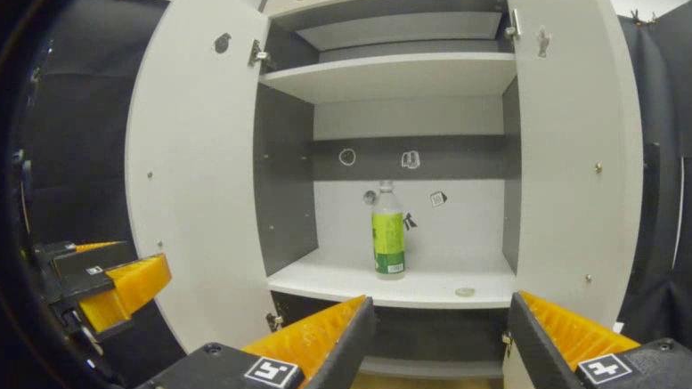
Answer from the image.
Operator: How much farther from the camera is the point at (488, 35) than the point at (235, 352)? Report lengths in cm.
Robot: 47
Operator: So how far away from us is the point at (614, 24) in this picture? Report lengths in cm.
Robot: 9
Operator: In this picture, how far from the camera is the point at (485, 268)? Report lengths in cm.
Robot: 56
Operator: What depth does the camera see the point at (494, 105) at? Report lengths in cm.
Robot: 61
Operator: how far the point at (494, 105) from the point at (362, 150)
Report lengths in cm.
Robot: 37
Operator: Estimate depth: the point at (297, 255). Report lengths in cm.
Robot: 72
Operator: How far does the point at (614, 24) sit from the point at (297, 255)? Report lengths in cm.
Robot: 76
